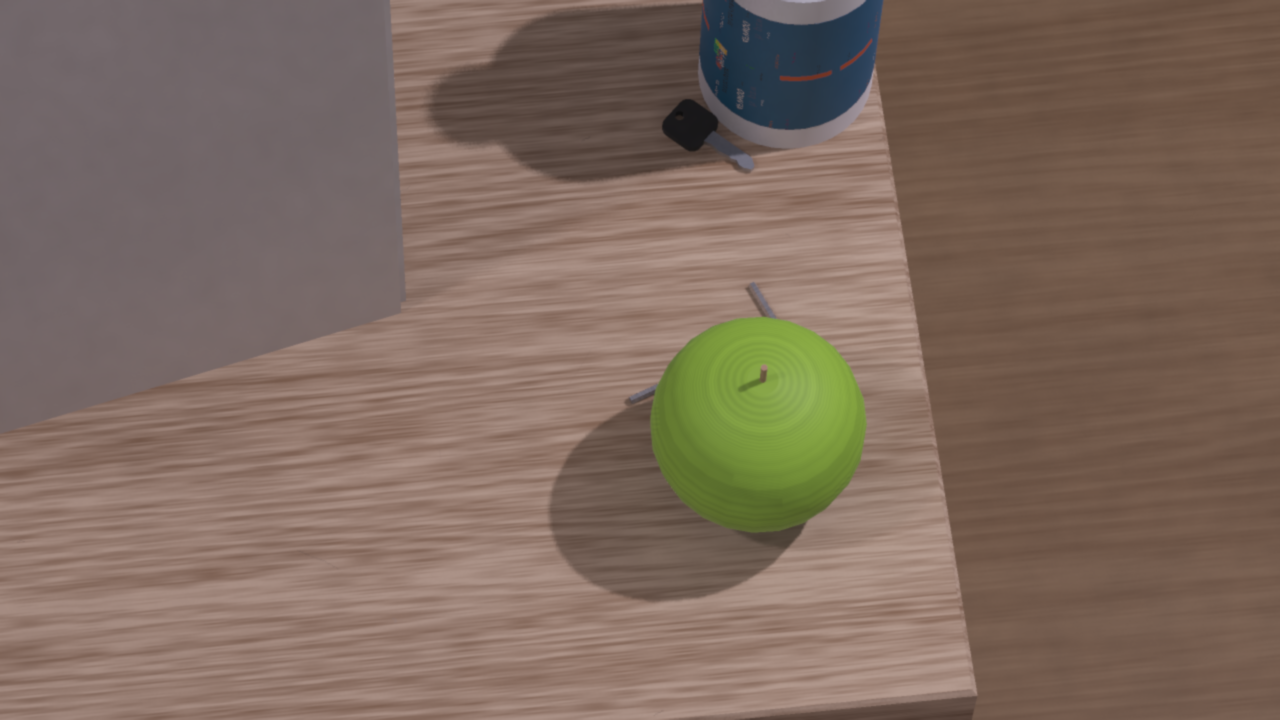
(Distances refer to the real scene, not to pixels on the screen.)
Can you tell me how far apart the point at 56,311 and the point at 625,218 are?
0.24 meters

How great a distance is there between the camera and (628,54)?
176.0 cm

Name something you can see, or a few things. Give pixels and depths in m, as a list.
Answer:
- key [701, 133]: 1.740 m

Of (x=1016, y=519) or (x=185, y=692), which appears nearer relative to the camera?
(x=185, y=692)

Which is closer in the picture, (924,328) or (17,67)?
(17,67)

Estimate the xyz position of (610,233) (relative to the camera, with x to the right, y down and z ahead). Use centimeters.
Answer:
(-1.2, -5.0, 172.3)

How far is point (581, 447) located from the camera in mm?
1681

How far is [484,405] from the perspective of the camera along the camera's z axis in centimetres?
168.8

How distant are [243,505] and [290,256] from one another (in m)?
0.10

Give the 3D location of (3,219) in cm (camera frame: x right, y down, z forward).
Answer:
(-22.3, -4.9, 153.8)

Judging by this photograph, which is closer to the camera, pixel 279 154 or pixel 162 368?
pixel 279 154

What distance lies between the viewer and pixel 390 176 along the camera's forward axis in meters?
1.61

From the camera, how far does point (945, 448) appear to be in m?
2.51

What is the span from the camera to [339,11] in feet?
4.90

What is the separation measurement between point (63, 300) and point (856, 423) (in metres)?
0.30

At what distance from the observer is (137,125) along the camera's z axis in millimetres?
1514

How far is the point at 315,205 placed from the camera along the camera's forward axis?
160.7 centimetres

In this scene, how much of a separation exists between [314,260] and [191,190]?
89 mm
